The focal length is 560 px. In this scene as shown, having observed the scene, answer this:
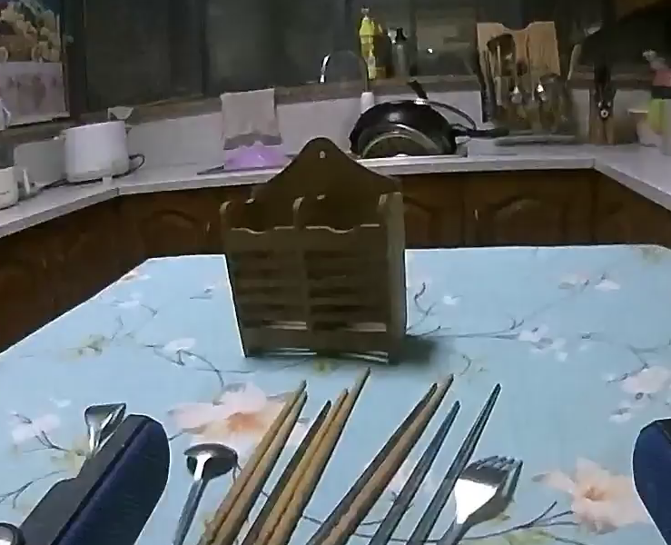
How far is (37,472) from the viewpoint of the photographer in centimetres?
27.3

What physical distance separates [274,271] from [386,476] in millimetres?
196

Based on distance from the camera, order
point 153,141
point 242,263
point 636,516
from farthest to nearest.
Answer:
point 153,141
point 242,263
point 636,516

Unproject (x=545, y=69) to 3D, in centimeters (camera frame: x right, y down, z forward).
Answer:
(63.0, -62.0, 153.6)

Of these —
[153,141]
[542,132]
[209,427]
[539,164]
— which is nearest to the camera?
[209,427]

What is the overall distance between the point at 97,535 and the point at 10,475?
0.831 ft

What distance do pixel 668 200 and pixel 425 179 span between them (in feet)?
2.175

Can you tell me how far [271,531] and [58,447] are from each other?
0.499 ft

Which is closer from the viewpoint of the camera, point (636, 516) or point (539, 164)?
point (636, 516)

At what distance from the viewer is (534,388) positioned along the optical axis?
1.126ft

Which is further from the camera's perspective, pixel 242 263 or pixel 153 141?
pixel 153 141

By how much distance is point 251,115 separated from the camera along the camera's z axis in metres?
1.861

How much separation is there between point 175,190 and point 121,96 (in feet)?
2.865

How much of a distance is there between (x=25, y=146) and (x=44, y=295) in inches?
30.24

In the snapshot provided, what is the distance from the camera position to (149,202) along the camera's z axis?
148.9 cm

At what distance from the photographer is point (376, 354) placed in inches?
15.96

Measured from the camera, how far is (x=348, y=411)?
33.6cm

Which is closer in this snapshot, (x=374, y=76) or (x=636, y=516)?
(x=636, y=516)

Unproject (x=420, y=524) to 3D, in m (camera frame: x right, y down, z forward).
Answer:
(0.037, 0.117, 0.238)

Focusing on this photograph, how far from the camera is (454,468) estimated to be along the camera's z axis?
0.902ft

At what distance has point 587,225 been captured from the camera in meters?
1.289

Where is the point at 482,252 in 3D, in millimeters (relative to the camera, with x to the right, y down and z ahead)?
(172, -24, 639)

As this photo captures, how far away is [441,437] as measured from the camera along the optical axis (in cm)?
30.2
